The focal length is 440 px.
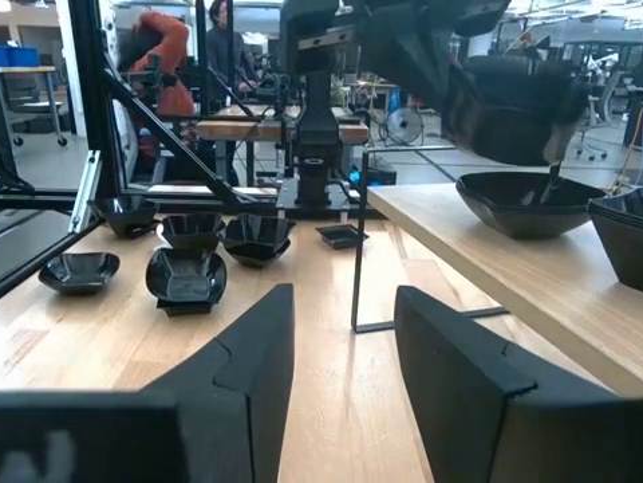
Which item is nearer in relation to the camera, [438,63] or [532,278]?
[532,278]

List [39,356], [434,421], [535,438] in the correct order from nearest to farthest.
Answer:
[535,438]
[434,421]
[39,356]

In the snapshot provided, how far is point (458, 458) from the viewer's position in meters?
0.073

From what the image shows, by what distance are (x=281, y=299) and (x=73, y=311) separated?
1.569ft

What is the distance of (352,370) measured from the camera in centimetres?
40.7

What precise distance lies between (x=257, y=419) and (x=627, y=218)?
229 mm

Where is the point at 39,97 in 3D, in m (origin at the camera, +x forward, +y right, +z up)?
(4.697, -3.155, 1.611)

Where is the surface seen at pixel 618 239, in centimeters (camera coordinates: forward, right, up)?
(22.9, 15.3, 0.1)

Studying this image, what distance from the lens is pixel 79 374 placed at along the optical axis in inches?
14.96

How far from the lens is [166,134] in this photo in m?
0.817

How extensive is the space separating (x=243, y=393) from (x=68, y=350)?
17.11 inches

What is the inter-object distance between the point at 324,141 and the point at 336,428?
0.505m

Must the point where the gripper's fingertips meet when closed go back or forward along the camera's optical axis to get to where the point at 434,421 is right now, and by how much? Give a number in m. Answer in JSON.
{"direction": "back", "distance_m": 0.027}

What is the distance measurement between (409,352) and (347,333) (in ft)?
1.246

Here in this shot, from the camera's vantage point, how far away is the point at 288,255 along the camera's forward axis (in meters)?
0.656

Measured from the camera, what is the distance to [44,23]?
14.503ft

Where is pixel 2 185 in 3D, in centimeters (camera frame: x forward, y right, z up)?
(91.0, -69.5, 12.1)

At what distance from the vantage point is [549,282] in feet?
0.761

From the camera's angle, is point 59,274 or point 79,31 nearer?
point 59,274

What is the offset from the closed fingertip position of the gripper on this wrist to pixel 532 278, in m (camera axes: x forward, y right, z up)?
(0.127, 0.107, -0.001)

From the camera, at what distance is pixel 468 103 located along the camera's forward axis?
305mm

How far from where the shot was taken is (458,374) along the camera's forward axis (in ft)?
0.236

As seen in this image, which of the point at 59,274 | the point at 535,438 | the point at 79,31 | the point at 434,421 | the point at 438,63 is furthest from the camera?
the point at 79,31

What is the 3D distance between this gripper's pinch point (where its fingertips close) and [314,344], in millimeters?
347

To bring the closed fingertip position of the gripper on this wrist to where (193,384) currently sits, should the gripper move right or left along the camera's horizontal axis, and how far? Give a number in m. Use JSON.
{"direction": "left", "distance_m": 0.024}

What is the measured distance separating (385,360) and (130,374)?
0.236m
